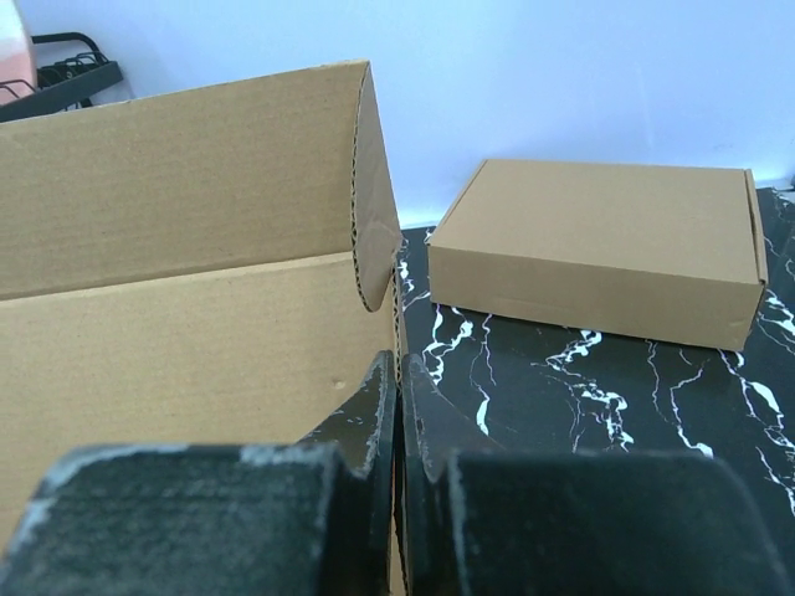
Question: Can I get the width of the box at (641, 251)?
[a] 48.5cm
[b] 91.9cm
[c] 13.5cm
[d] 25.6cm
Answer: [d] 25.6cm

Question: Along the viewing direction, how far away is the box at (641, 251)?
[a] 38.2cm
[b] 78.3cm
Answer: [a] 38.2cm

